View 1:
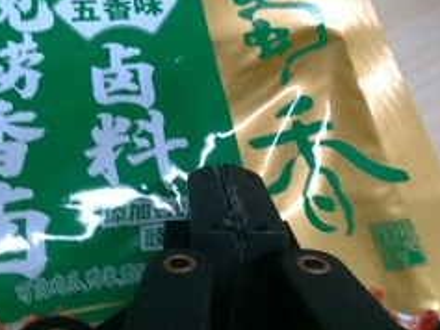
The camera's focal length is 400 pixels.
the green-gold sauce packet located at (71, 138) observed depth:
11.5 cm
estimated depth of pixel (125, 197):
10.9 cm
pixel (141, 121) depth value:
12.0 cm
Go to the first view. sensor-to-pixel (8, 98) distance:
11.8 cm
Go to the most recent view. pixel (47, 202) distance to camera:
10.5 cm
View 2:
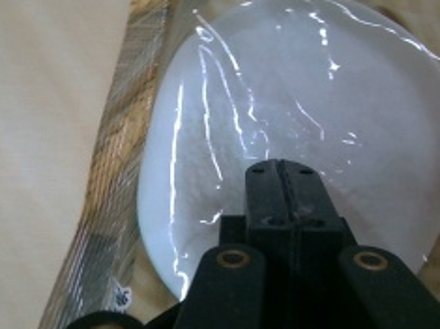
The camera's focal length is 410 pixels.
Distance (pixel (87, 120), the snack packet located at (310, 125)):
7.7 cm
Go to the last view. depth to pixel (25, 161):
14.1 cm
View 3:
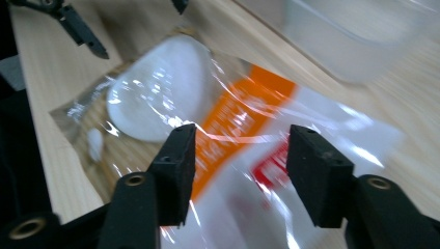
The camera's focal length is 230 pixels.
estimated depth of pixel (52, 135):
20.0 cm
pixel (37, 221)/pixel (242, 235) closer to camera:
pixel (37, 221)
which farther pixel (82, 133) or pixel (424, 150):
pixel (82, 133)
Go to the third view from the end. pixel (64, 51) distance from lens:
12.8 cm
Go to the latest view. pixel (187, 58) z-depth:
18.1 cm
